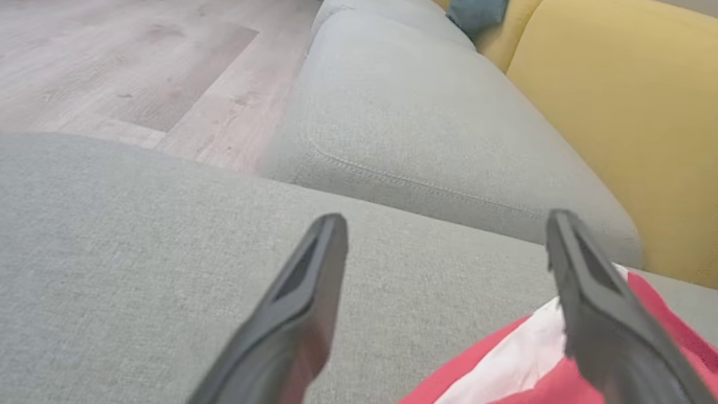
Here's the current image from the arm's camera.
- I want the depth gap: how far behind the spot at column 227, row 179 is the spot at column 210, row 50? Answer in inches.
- 57.2 inches
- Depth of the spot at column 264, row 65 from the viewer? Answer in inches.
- 77.1 inches
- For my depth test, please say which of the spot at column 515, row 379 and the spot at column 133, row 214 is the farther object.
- The spot at column 133, row 214
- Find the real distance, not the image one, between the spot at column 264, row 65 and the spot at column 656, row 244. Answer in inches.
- 61.6 inches
